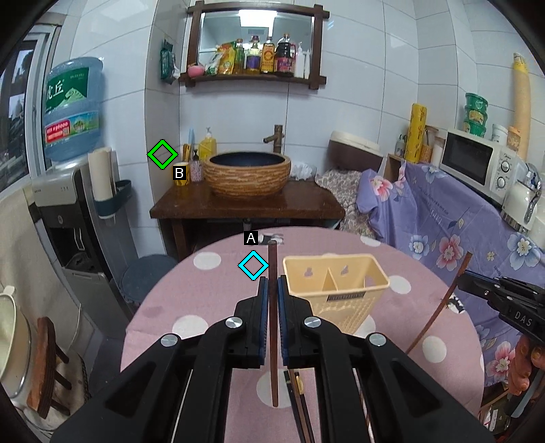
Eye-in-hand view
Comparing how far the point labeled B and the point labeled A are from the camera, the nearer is the point labeled A.
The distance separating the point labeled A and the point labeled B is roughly 70 cm.
